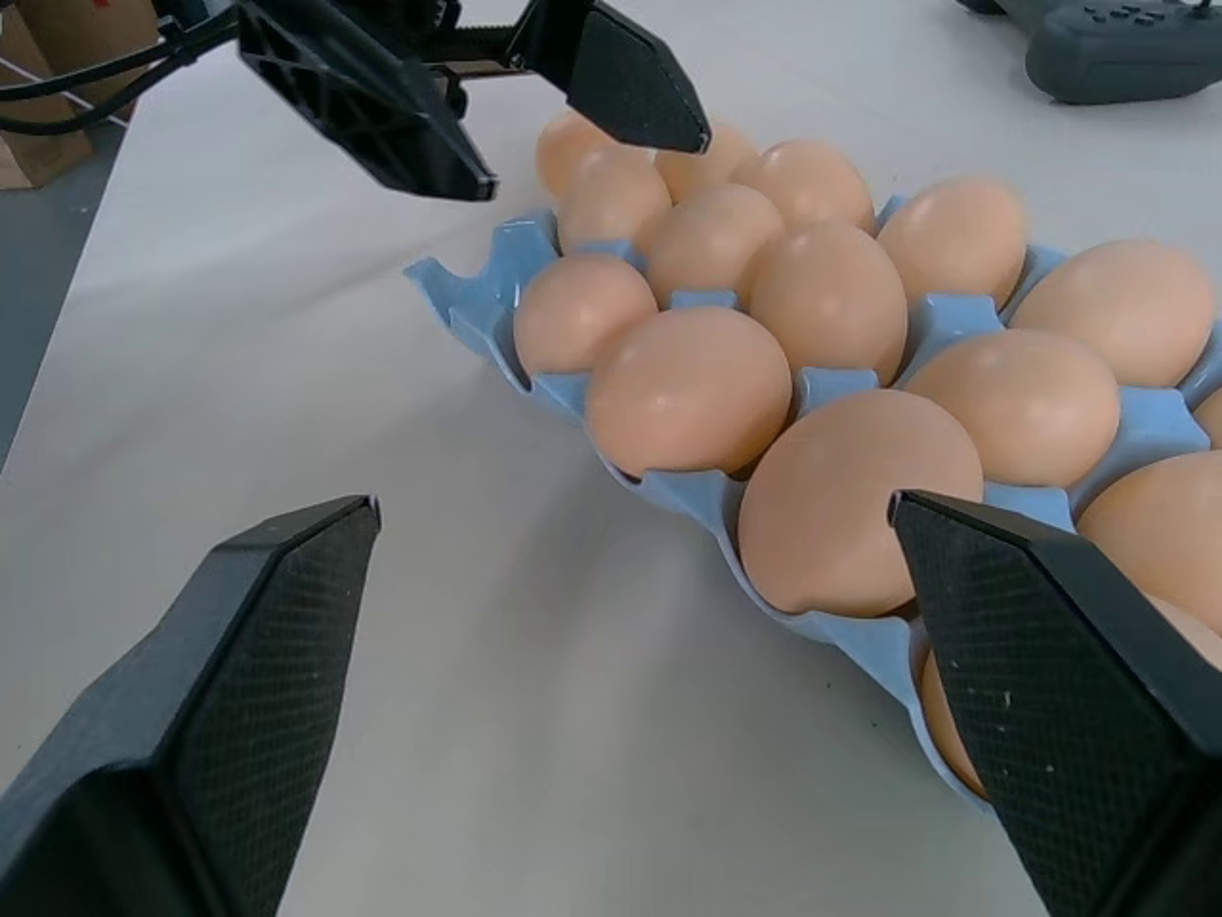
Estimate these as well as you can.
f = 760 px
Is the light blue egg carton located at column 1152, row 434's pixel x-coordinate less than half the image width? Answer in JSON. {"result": "no"}
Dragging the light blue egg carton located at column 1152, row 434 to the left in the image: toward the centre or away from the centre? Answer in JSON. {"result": "toward the centre"}
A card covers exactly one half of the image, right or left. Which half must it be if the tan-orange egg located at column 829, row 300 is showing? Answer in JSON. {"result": "left"}
